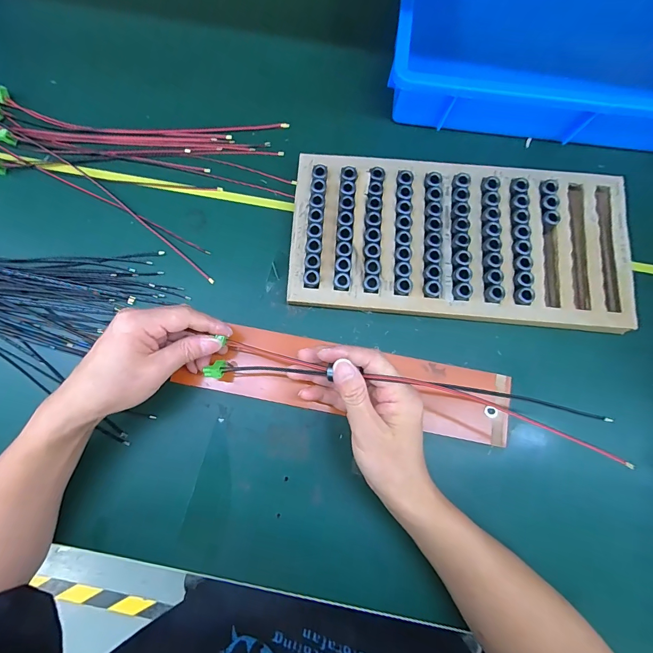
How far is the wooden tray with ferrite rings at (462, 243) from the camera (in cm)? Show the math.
Opposite edges: (292, 228), (631, 256)
Actual span: about 37.6 cm
Span in the image = sqrt((631 - 292)^2 + (256 - 228)^2) = 340 px
Focal length: about 370 px
Depth = focal length * actual span / span in the image = 370 * 37.6 / 340 = 40.9 cm
